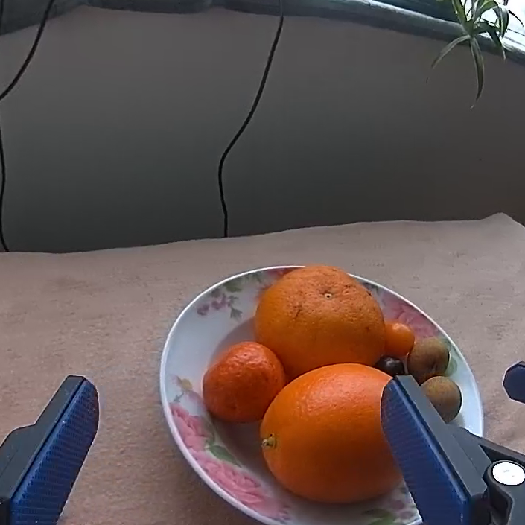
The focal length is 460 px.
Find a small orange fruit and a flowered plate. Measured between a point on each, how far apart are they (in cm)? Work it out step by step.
Small orange fruit: pixel (246, 375), depth ≈ 20.3 cm
Flowered plate: pixel (221, 453), depth ≈ 19.7 cm
Gap in the image plane ≈ 3.8 cm
Depth gap = 20.3 − 19.7 = 0.6 cm
Straight-line distance = √(gap in the image plane² + depth gap²) = √(3.8² + 0.6²) = 3.8 cm
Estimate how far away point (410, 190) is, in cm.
59.2
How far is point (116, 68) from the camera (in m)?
0.377
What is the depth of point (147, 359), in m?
0.259
